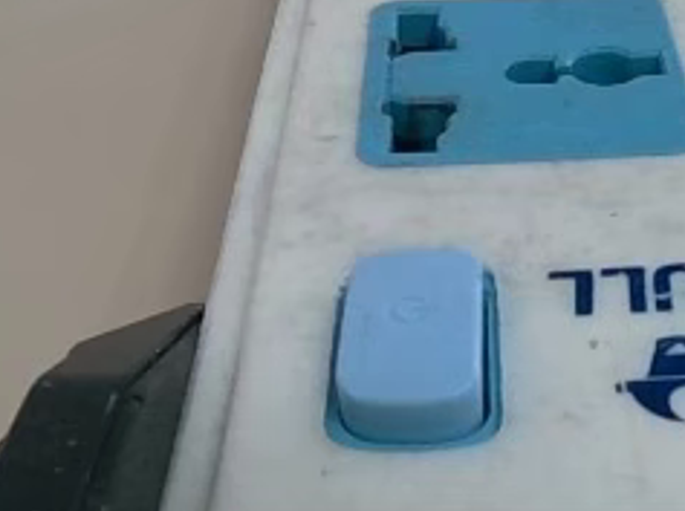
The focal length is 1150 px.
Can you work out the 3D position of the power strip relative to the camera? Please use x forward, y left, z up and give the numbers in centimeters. [7.9, -1.0, -1.3]
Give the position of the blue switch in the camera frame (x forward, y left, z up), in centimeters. [8.4, 0.1, -0.5]
